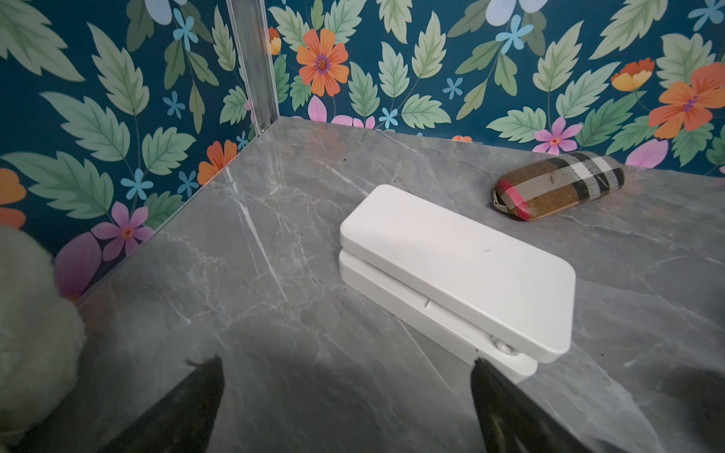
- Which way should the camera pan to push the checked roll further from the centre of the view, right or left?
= left
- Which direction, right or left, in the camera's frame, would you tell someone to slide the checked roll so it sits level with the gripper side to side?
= left
